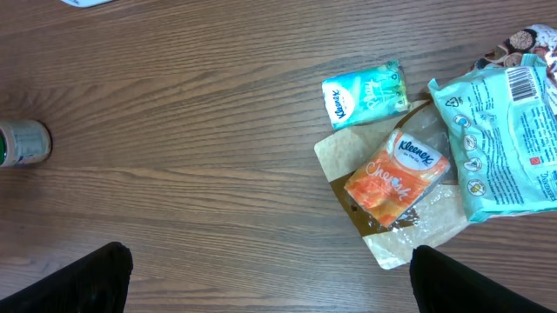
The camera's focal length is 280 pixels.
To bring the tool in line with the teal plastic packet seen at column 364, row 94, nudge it right.
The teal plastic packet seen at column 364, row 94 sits 263mm from the camera.
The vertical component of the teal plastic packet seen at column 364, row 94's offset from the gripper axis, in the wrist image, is 14mm up.
